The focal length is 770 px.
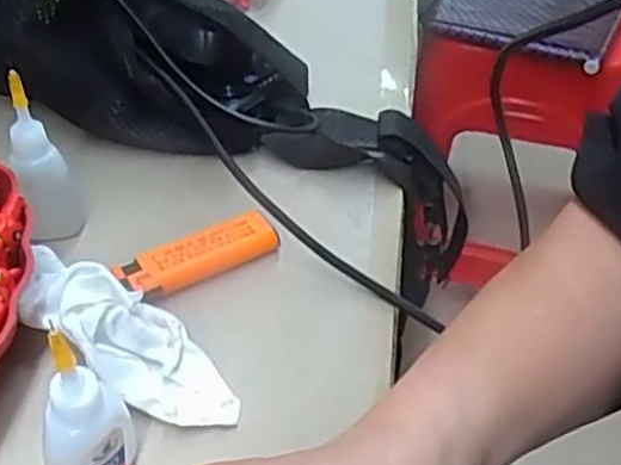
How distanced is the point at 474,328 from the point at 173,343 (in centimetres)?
12.3

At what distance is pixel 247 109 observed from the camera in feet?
1.429

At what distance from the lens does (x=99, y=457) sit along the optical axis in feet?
0.898

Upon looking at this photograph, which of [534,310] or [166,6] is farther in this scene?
[166,6]

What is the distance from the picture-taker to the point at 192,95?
418 mm

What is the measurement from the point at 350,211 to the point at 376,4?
10.13 inches

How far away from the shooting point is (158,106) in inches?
16.53

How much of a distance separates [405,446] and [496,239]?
4.218 ft

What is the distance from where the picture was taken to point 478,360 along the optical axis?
290mm

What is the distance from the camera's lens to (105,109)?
0.427 metres

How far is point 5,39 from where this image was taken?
0.403m

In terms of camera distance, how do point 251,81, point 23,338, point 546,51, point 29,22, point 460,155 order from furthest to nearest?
point 460,155 > point 546,51 > point 251,81 > point 29,22 > point 23,338

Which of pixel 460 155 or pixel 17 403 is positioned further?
pixel 460 155

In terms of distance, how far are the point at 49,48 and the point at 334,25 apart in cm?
24.2

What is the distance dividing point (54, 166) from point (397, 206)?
178 millimetres

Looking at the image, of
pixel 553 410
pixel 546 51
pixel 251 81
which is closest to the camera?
pixel 553 410

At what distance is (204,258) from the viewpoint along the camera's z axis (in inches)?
14.35

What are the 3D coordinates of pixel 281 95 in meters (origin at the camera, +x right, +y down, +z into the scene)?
(-0.017, -0.080, 0.448)

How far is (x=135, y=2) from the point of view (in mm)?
425

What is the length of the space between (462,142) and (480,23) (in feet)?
1.410

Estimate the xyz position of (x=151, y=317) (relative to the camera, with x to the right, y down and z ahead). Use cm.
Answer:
(-6.8, 3.6, 32.5)

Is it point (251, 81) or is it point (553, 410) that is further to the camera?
point (251, 81)

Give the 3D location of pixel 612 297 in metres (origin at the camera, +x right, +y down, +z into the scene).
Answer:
(0.115, 0.025, 0.310)
